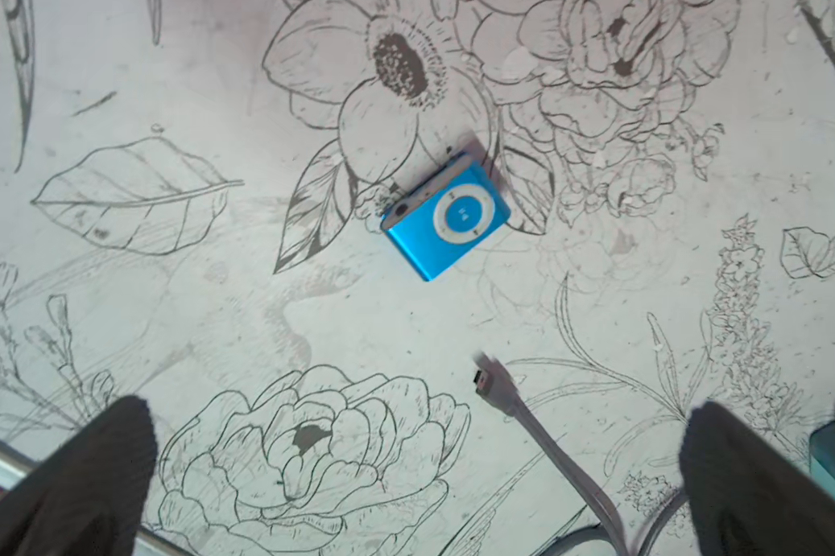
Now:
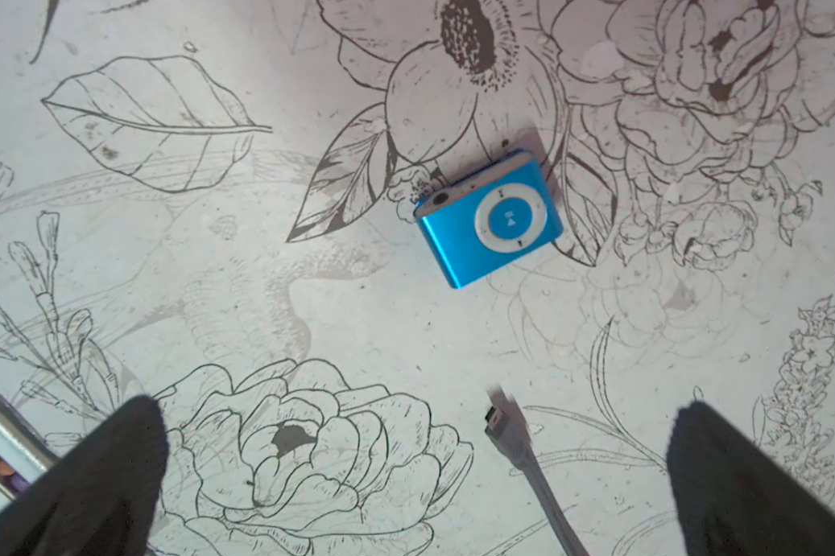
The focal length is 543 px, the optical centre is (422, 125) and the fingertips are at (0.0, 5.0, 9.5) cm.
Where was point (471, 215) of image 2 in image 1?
[429, 218]
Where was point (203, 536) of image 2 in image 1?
[246, 537]
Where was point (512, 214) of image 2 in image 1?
[464, 210]
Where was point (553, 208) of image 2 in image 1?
[499, 197]
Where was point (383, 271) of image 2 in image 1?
[363, 279]
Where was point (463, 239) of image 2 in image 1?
[426, 239]
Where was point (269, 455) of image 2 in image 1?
[292, 455]
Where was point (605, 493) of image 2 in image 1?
[589, 418]
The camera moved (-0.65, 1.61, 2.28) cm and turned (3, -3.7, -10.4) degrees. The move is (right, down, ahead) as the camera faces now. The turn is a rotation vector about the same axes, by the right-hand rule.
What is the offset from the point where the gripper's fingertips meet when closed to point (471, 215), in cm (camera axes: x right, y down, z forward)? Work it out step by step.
In image 1: (429, 218)
Lens distortion: small
With the camera's turn undone = (429, 218) rotated by (-3, 3.7, 10.4) degrees = (444, 251)
Disparity in y = 251 − 215 = 36 px
Pixels from centre = 251 − 125 = 126 px
Depth = (focal length × move down − pixels from centre × move ahead) ÷ disparity = (543 × 1.61 − 126 × 2.28) ÷ 36 = (874.23 − 287.28) ÷ 36 = 586.95 ÷ 36 = 16.3 cm
Right of the camera ≈ 1.4 cm
Down from the camera ≈ 2.5 cm
From the fingertips = (right, down, depth) − fingertips = (1.4, 2.5, 16.3) − (0.0, 5.0, 9.5) = (1.4, -2.5, 6.8) cm
Between the fingers? no
